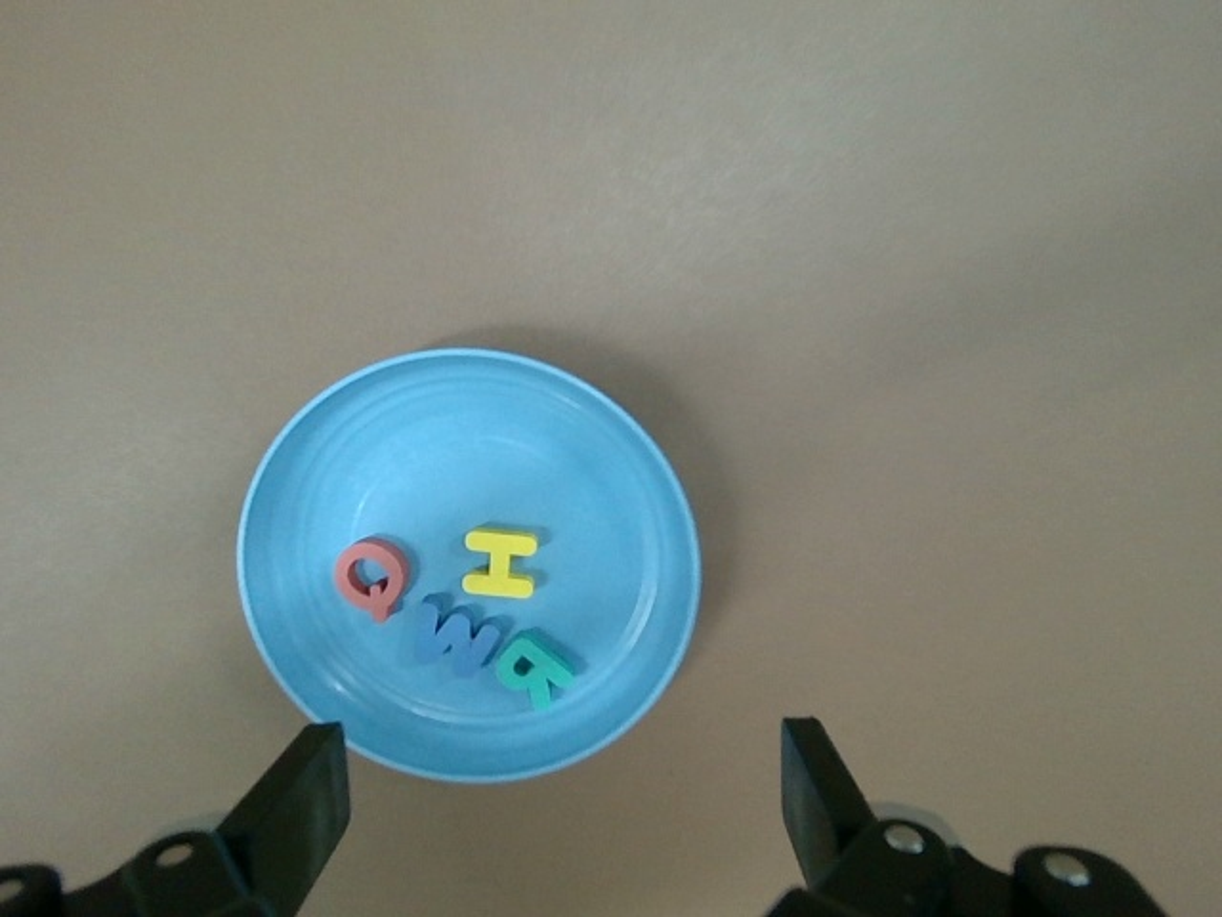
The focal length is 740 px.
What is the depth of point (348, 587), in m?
0.33
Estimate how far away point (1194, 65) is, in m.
0.30
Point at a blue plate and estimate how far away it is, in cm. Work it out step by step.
Location: (430, 447)
Opposite edges: (239, 565), (699, 565)
Size in the image = 699 − 239 = 460 px
Physical size ≈ 19.8 cm
Distance = focal length × physical size / size in the image = 740 × 19.8 / 460 = 31.9 cm
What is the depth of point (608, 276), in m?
0.31
